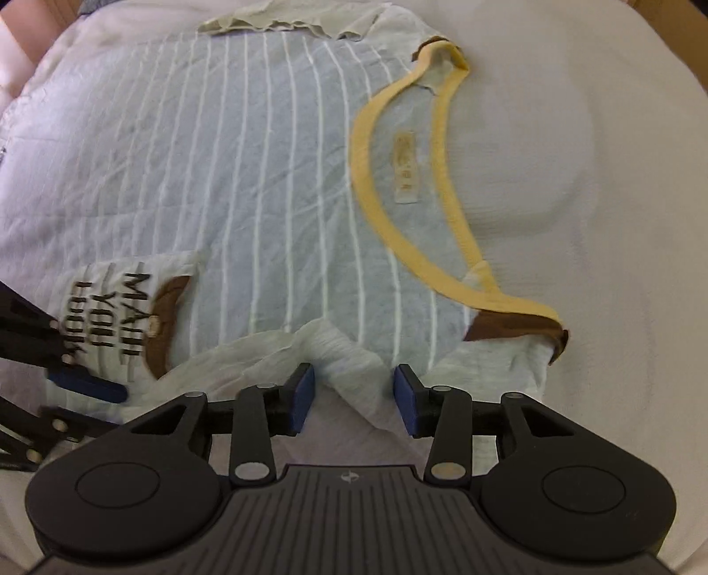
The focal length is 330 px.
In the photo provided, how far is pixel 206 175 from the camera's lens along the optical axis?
0.203 metres

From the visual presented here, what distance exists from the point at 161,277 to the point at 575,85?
1.290 ft

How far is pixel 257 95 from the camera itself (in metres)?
0.219

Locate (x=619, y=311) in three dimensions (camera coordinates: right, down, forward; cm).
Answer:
(17.3, 0.7, 15.9)

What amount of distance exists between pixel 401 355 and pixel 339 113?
174 mm

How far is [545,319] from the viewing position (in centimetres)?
15.3

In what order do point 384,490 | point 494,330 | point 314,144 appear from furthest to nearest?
1. point 314,144
2. point 494,330
3. point 384,490

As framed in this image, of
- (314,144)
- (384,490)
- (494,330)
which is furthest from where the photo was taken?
(314,144)

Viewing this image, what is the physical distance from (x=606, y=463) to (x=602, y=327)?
14.7 cm

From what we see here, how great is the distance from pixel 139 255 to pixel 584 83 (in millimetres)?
425

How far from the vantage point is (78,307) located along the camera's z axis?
175 millimetres

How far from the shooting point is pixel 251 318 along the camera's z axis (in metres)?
0.178

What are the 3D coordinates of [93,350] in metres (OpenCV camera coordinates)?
(-0.168, 0.033, 0.169)

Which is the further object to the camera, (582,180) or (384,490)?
(582,180)

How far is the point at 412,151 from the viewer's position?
204 millimetres

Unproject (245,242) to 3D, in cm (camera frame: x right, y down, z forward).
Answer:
(-6.2, -3.5, 19.1)

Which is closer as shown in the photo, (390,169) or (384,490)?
(384,490)

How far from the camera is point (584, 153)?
0.192 m

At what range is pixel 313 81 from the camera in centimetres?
22.2

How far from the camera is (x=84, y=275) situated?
18.3 centimetres

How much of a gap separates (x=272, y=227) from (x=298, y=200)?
0.024 metres

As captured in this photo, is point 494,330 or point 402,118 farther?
point 402,118

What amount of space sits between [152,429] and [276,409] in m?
0.036
